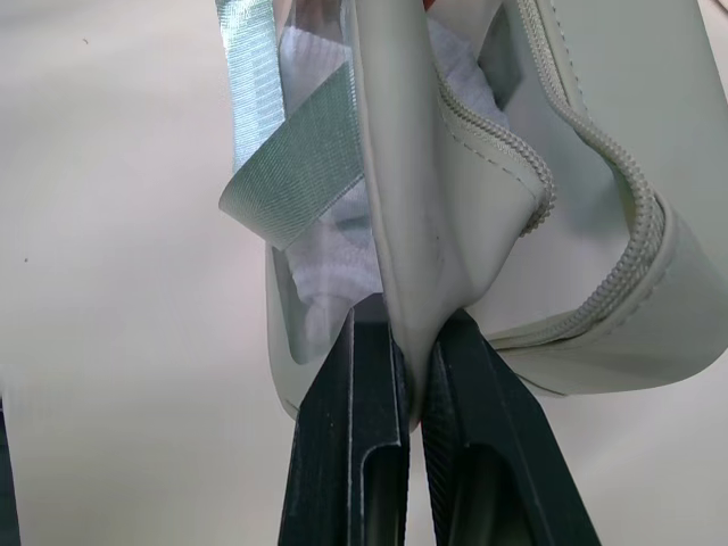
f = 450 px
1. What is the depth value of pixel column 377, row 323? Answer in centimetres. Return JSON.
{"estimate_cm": 7.4}
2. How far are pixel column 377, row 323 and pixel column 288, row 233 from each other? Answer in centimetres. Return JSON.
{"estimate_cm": 6.3}
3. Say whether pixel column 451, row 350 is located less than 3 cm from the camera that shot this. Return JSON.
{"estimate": false}
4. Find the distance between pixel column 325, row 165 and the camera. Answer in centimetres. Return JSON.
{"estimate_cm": 10.1}
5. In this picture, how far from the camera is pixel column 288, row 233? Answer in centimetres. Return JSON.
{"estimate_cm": 12.9}
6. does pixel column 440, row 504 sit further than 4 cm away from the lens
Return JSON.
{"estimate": true}
